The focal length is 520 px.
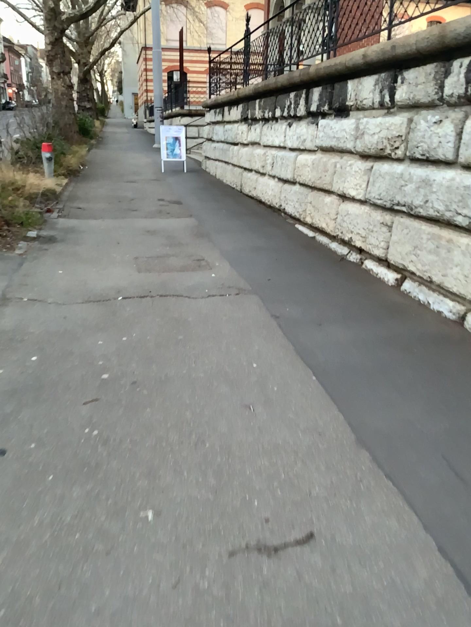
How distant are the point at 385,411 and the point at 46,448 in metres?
1.67

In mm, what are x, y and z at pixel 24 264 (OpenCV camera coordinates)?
(-1953, -392, 4867)

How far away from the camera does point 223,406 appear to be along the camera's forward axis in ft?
9.01

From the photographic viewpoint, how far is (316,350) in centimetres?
341

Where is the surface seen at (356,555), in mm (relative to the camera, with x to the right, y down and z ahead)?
(420, 866, 1814)

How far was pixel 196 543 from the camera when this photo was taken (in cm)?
186

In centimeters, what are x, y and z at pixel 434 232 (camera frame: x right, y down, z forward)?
(160, -59, 418)

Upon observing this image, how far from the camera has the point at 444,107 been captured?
13.6ft

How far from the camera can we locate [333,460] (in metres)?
2.32

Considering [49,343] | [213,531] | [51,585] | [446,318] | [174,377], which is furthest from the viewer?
[446,318]

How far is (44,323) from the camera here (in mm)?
3682

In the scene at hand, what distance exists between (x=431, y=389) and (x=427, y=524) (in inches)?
44.0

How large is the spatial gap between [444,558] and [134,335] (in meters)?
2.32

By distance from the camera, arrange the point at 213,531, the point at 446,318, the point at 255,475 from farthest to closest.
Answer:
the point at 446,318 > the point at 255,475 > the point at 213,531

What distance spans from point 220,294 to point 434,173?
1.97 metres

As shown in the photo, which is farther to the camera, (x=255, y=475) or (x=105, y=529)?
(x=255, y=475)

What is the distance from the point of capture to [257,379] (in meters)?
3.03

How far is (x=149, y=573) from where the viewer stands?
1738mm

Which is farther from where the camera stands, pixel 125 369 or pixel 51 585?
pixel 125 369

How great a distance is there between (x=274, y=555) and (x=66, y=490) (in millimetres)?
881

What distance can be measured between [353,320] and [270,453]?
1.76 metres

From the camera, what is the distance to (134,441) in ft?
8.00

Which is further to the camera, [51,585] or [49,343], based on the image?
[49,343]
